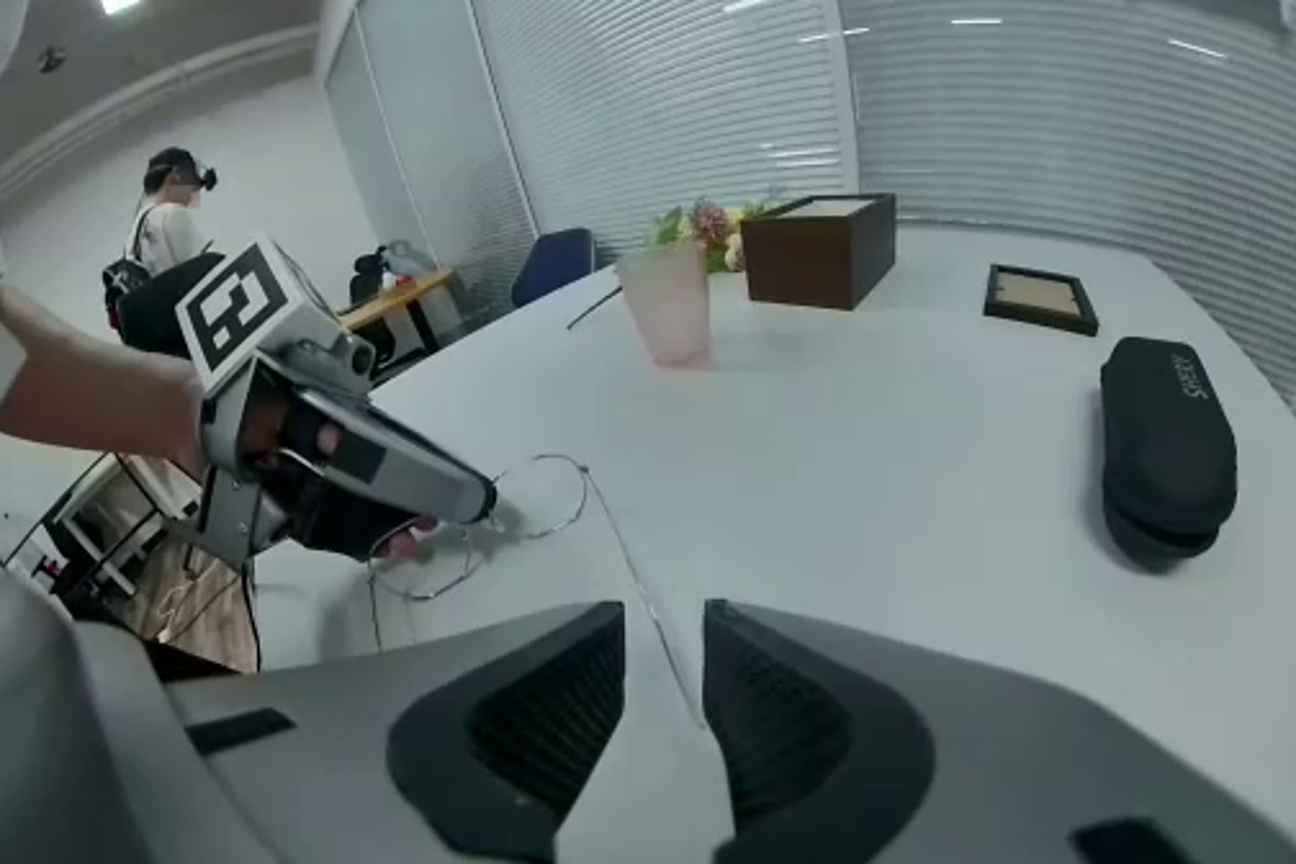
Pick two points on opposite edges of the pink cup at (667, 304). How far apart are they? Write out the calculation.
Physical span ≈ 6.5 cm
Edges: (631, 308), (708, 301)
Span in the image = sqrt((708 - 631)^2 + (308 - 301)^2) = 77 px
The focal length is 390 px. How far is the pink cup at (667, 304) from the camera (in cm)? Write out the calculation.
Depth = focal length * physical span / span in the image = 390 * 6.5 / 77 = 32.9 cm
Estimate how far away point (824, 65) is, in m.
0.568
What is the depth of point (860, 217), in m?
0.346
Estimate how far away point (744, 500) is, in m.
0.207
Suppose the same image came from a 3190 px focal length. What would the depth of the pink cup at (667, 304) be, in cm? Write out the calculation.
Depth = focal length * physical span / span in the image = 3190 * 6.5 / 77 = 269.3 cm
